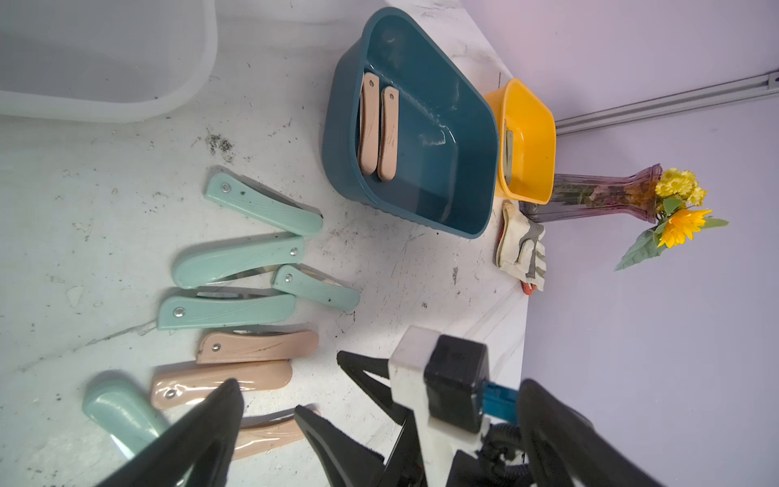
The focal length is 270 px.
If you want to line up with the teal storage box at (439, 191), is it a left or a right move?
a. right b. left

a.

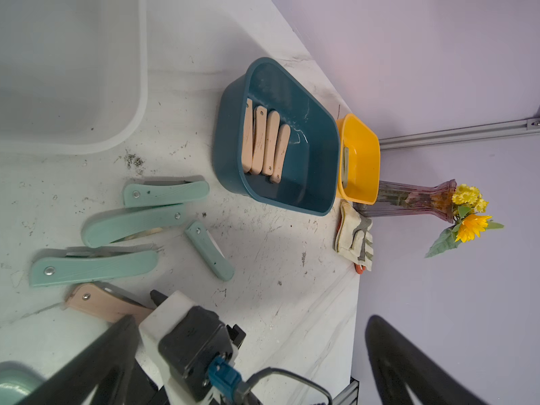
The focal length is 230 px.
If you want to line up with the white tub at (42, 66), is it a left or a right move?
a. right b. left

b.

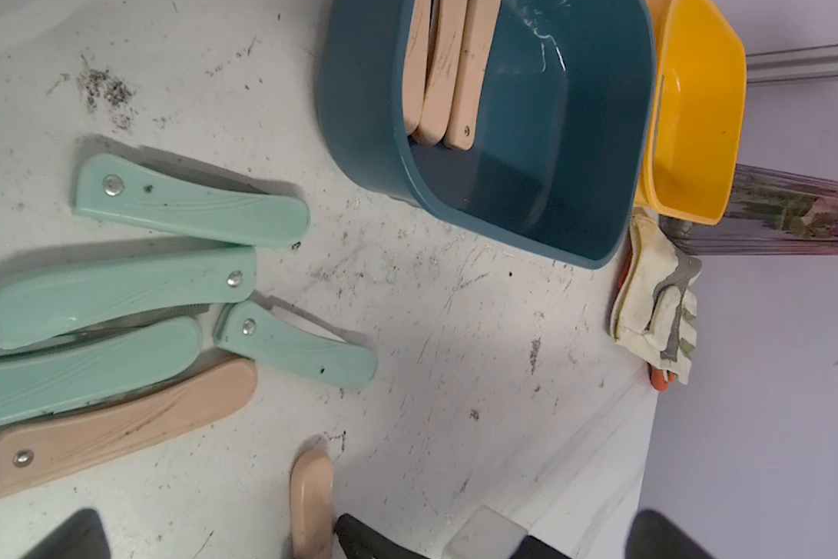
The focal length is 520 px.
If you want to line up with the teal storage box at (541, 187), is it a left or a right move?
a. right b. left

a.

